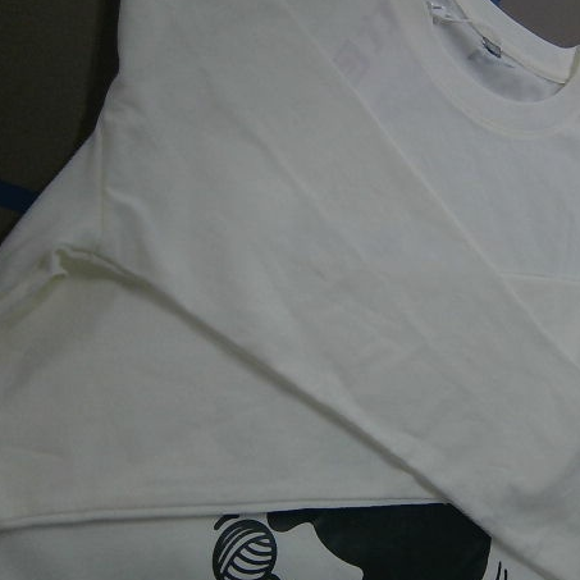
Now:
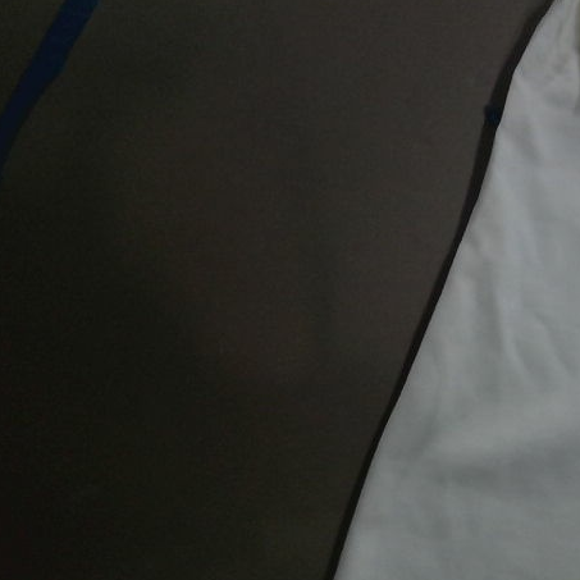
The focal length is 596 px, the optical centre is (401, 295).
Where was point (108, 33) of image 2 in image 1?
out of view
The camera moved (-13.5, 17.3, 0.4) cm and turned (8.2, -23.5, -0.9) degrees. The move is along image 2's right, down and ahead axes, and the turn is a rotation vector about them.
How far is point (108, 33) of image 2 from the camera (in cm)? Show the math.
Same point in image 1: out of view, so can't triangulate
Depth ≈ 21.1 cm
